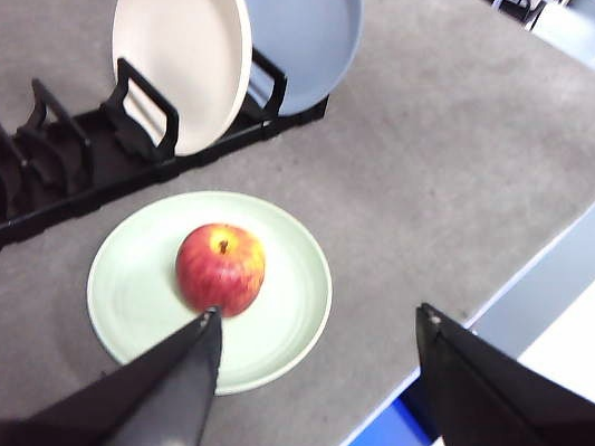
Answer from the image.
required lateral move for the rack at x=22, y=182 - left
lateral correction for the apple - left
end effector to the plate at x=136, y=305 axial - 10.1 inches
the rack at x=22, y=182 depth (from camera) - 17.0 inches
the plate at x=136, y=305 lateral side - left
